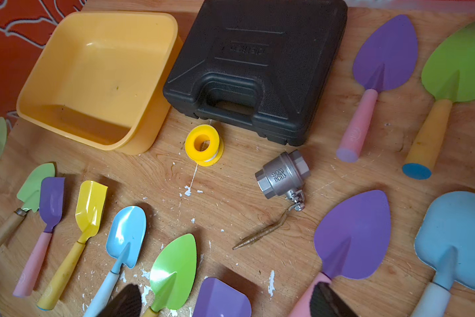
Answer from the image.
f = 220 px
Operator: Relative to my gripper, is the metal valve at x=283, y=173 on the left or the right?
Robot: right
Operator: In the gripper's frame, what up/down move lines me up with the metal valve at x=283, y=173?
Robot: down by 1.7 inches
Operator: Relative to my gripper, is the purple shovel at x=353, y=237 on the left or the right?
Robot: right
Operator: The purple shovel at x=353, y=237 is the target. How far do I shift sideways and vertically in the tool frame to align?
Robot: right by 6.0 inches and down by 4.0 inches
